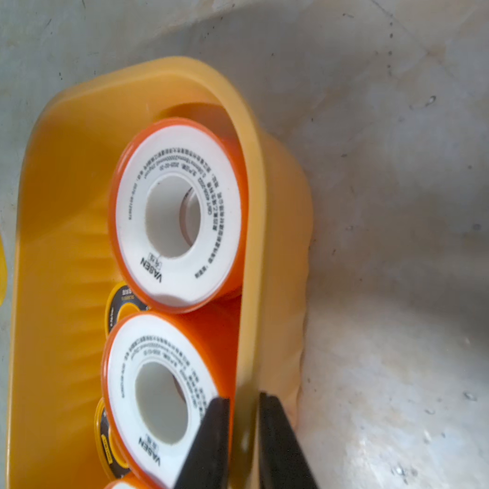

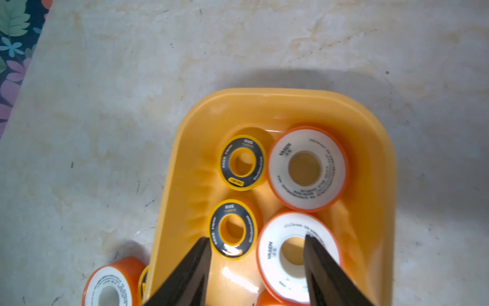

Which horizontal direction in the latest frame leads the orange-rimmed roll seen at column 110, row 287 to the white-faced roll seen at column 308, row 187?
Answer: right
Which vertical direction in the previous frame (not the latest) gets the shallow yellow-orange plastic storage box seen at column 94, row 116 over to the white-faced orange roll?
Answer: down
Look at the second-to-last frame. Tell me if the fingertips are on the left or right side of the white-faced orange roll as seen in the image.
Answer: right
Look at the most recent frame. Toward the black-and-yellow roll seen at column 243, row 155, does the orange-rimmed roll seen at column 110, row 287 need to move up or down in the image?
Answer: up
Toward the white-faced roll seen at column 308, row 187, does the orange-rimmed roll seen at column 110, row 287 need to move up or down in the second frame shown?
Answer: up
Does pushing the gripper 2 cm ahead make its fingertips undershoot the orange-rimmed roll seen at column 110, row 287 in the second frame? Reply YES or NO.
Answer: YES
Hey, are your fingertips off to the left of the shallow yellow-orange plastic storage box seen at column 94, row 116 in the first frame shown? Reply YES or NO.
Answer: NO
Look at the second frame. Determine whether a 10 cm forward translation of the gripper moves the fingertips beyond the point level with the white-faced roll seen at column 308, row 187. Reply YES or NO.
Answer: YES
